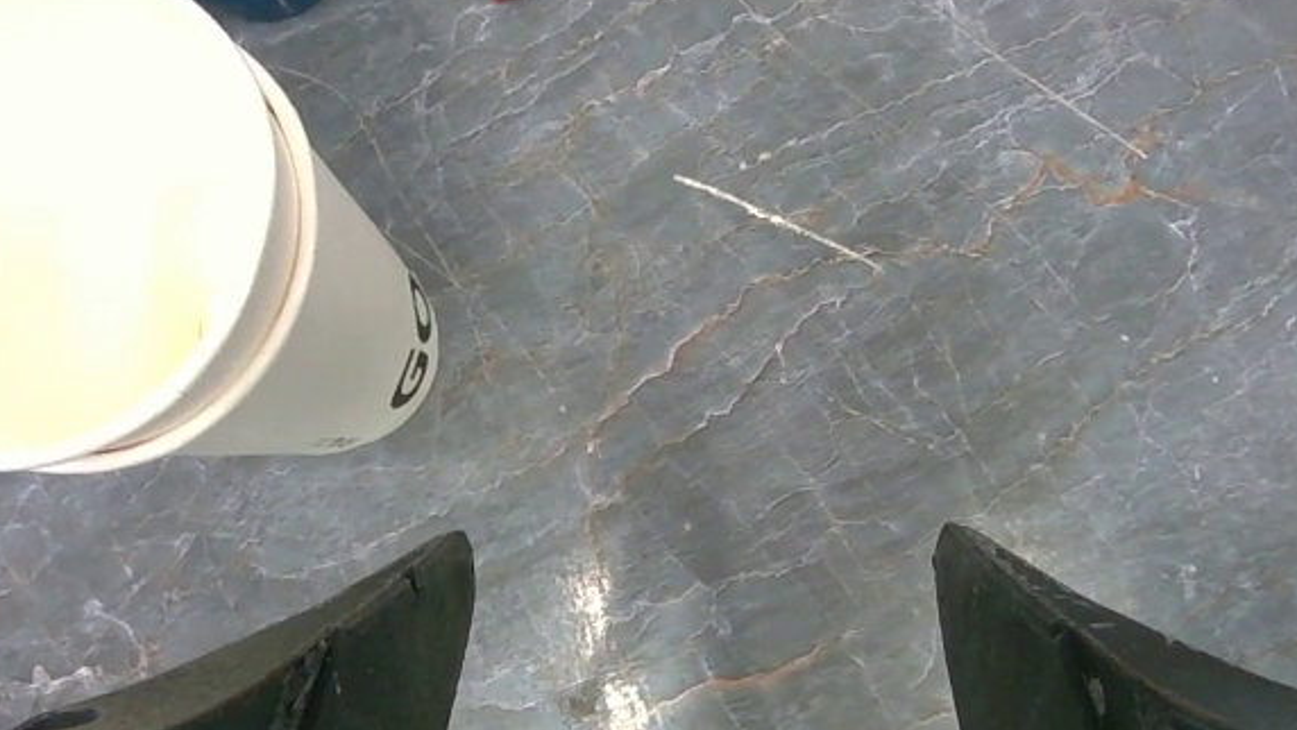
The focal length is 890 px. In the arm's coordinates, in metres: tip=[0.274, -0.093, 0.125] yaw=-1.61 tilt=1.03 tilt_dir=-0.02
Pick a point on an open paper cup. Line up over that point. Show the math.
Open paper cup: at (134, 191)
Where the gripper would land: (722, 563)
Error right in the image ≈ -0.093 m
Error up in the image ≈ 0.059 m
Image right, in the arm's axes = (cos(yaw), sin(yaw)) = (cos(-1.61), sin(-1.61)) = (-0.039, -0.999)
Image up, in the arm's axes = (-sin(yaw), cos(yaw)) = (0.999, -0.039)
Move = error right × image right + error up × image up = -0.093 × (-0.039, -0.999) + 0.059 × (0.999, -0.039) = (0.063, 0.091) m
Target = tip + move = (0.274, -0.093) + (0.063, 0.091) = (0.337, -0.002) m
Length of the move = √(0.063² + 0.091²) = 0.111 m
Lined up before moving (within 0.02 m)? 0.111 ≥ 0.02, so no
